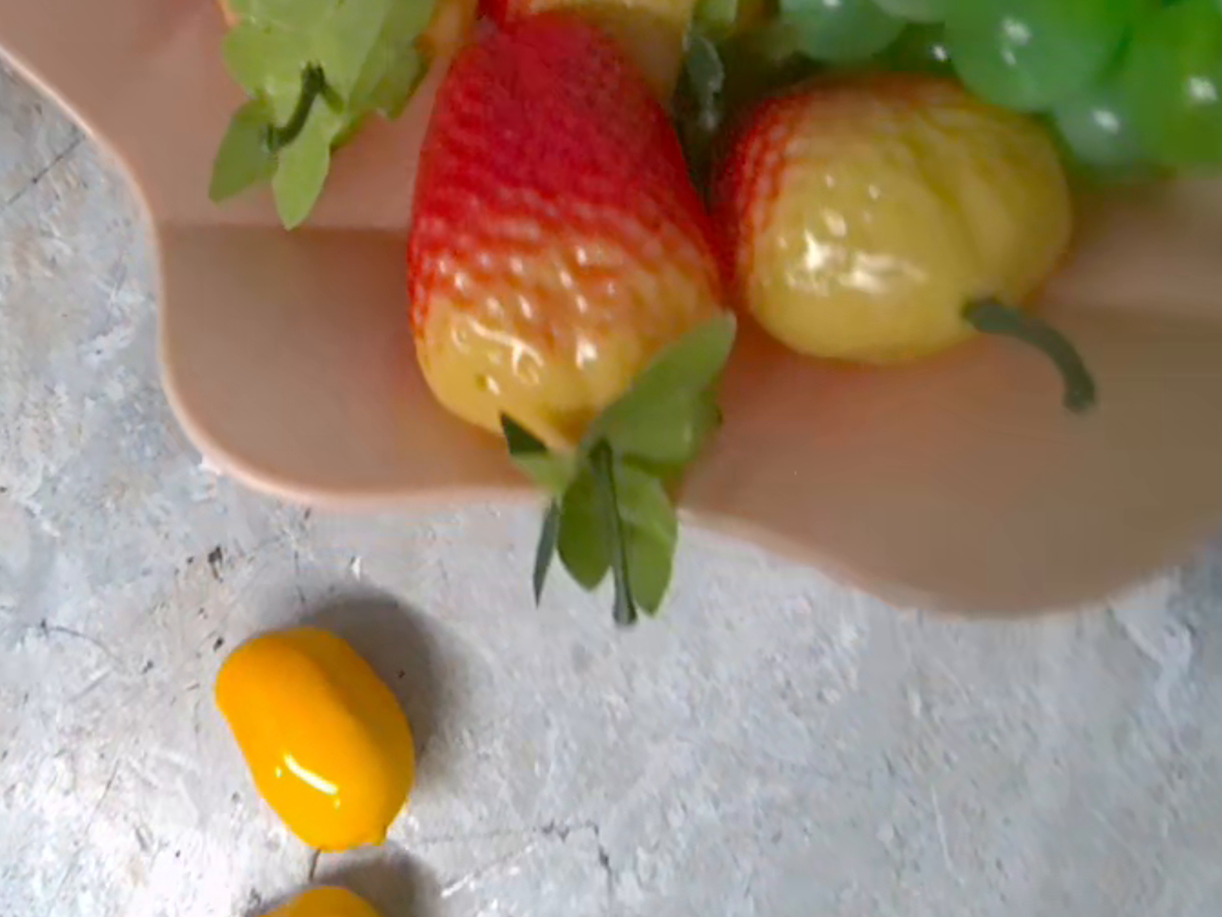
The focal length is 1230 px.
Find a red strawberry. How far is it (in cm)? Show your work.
Pixel: (570, 319)
Edges: (499, 26), (640, 610)
Size in the image = √((640 - 499)² + (610 - 26)²) = 601 px
Physical size ≈ 7.6 cm
Distance from the camera = focal length × physical size / size in the image = 1230 × 7.6 / 601 = 15.6 cm
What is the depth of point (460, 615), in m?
0.22
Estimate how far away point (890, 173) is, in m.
0.14
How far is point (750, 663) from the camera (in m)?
0.20
